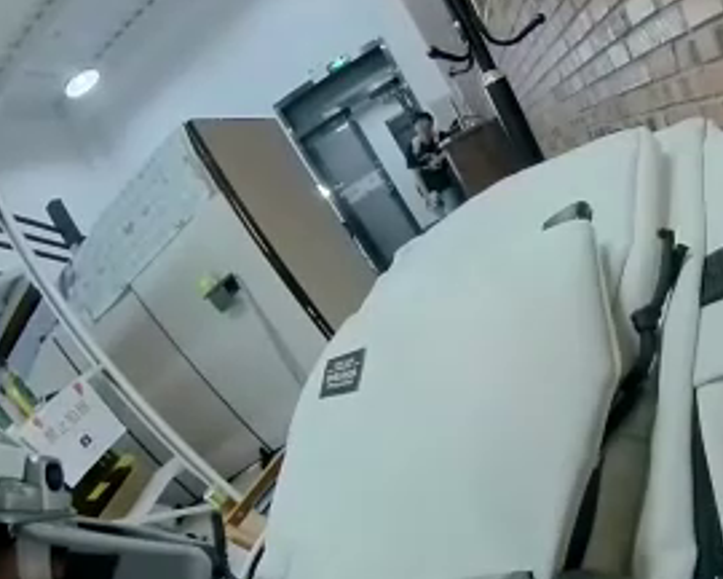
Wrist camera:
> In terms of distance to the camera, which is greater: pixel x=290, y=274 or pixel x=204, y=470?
Pixel x=290, y=274.
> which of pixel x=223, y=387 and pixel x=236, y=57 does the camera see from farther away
Pixel x=236, y=57.
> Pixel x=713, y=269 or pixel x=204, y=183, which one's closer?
Pixel x=713, y=269.
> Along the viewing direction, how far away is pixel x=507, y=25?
1.58 metres.
